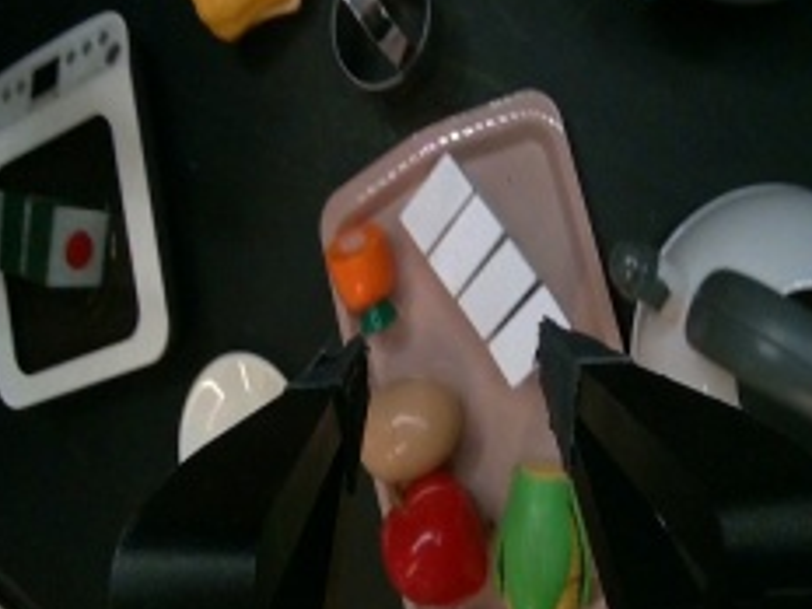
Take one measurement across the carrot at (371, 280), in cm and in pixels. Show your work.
Physical size: about 3.6 cm
Edge pixels: (334, 280), (393, 280)
Size in the image = 393 - 334 = 59 px
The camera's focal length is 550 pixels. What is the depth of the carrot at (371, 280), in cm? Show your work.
Distance = focal length * physical size / size in the image = 550 * 3.6 / 59 = 33.6 cm
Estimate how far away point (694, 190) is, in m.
0.294
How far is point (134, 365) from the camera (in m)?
0.384
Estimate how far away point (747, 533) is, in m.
0.071
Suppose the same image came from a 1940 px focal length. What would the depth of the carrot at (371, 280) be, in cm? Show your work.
Distance = focal length * physical size / size in the image = 1940 * 3.6 / 59 = 118.4 cm
